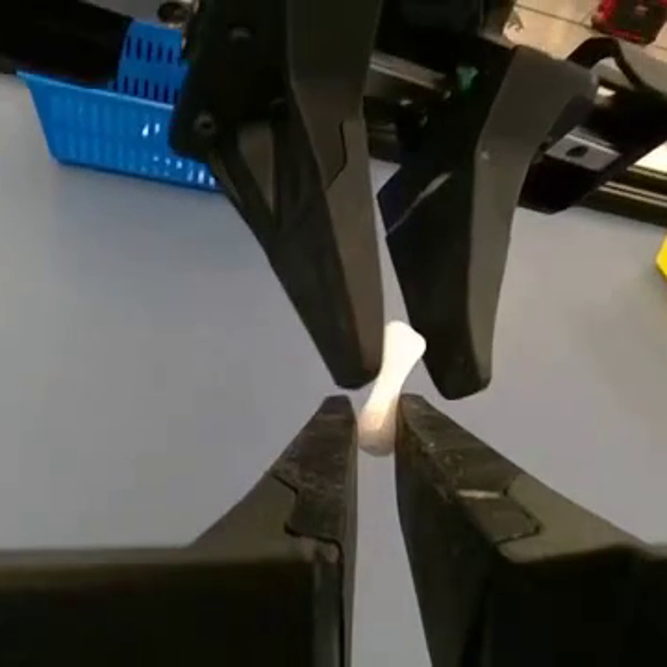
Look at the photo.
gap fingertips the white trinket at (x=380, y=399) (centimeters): 0.7
